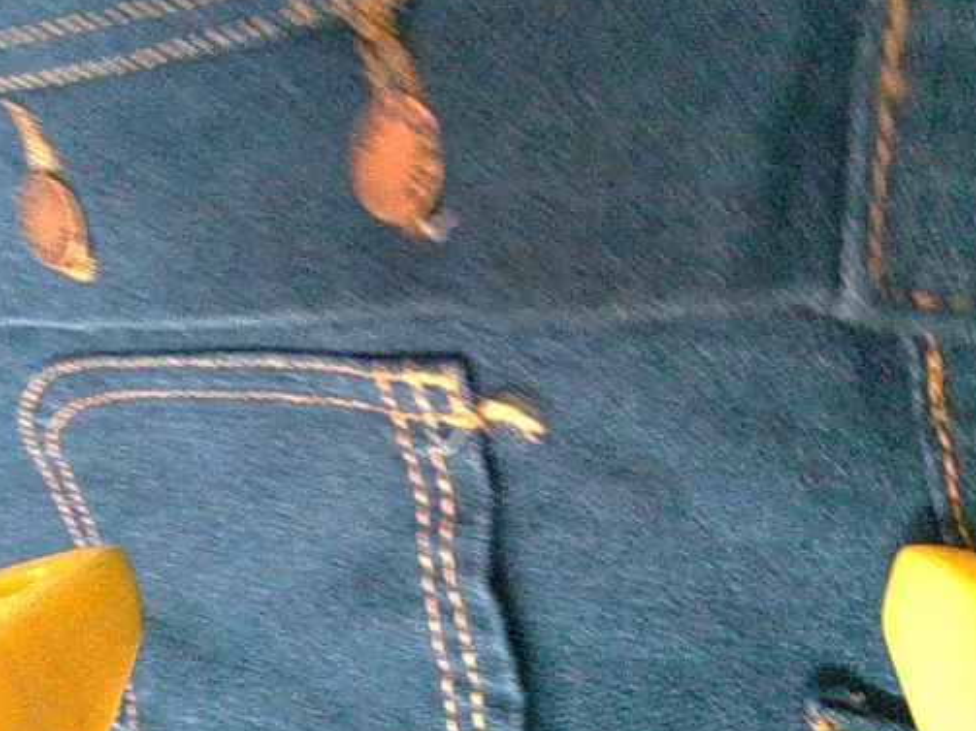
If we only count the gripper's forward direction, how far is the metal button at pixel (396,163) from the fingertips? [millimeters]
36
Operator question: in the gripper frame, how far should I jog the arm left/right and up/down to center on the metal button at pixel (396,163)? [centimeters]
left by 1.6 / up by 4.3
